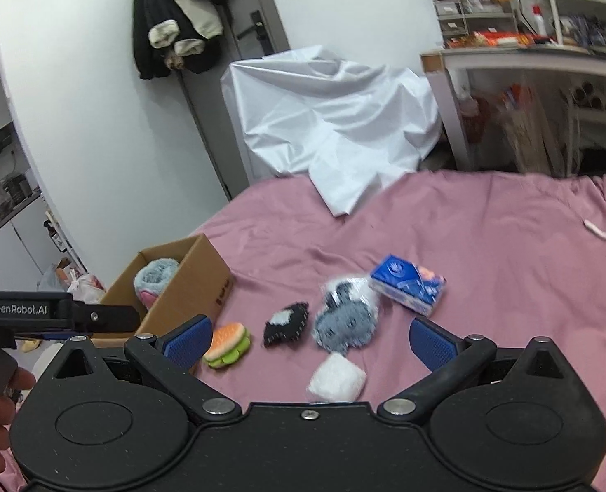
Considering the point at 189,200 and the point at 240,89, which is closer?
the point at 240,89

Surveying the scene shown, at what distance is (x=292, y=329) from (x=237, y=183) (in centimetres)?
154.2

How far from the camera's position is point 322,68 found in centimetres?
86.2

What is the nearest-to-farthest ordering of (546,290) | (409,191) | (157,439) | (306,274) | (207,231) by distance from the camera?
(157,439), (546,290), (306,274), (409,191), (207,231)

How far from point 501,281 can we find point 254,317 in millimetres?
302

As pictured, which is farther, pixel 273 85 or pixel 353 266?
pixel 273 85

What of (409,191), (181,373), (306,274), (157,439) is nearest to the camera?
(157,439)

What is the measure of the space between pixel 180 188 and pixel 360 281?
152.7 centimetres

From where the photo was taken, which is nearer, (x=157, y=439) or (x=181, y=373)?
(x=157, y=439)

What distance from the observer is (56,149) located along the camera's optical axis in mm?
1022

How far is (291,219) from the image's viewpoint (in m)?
0.57

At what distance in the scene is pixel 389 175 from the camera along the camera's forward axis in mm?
546

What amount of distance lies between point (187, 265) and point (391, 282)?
0.25m

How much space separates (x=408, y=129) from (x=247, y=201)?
0.41 meters

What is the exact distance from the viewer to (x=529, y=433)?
3.9 centimetres

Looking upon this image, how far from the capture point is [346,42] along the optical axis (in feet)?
2.98

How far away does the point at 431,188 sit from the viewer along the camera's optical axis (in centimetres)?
47.5

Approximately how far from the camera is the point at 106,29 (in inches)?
40.10

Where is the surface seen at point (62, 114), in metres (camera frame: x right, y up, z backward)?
(-1.122, 0.604, -1.001)

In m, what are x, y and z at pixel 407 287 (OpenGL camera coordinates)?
(0.102, -0.041, -0.288)

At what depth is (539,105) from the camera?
565mm

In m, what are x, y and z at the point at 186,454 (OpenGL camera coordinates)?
(-0.021, -0.037, -0.042)

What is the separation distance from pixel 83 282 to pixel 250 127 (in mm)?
1169
